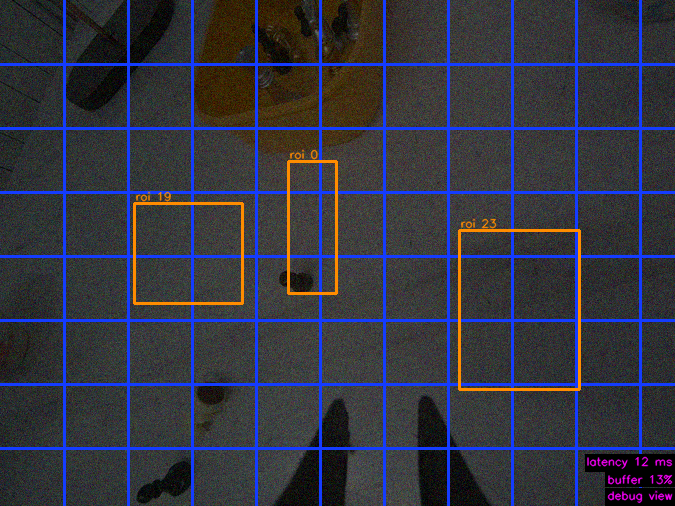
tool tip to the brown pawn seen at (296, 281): 14.1 cm
